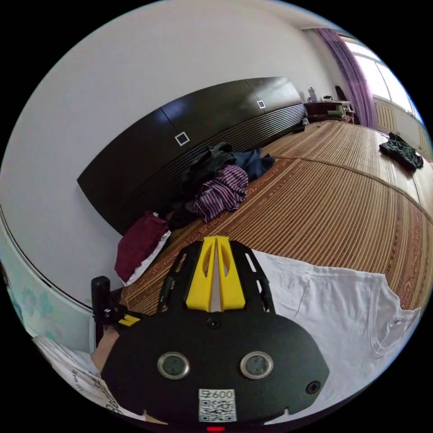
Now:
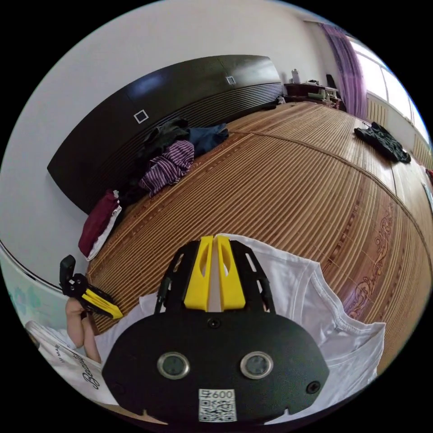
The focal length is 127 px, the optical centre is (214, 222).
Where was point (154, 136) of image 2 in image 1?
[206, 159]
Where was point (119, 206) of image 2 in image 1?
[168, 231]
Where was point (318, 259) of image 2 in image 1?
[381, 271]
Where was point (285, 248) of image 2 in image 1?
[360, 267]
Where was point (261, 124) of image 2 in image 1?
[301, 149]
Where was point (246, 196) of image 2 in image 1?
[318, 223]
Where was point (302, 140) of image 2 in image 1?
[346, 164]
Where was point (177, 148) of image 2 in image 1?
[231, 173]
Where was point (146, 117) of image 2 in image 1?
[187, 140]
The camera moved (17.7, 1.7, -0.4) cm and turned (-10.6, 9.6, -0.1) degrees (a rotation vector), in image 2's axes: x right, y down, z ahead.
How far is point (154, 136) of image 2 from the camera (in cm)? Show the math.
Match in image 1: (206, 159)
Lens distortion: too large to triangulate
Depth by eye ≈ 53.2 cm
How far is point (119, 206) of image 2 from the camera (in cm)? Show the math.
Match in image 1: (168, 231)
Lens distortion: too large to triangulate
Depth by eye ≈ 54.7 cm
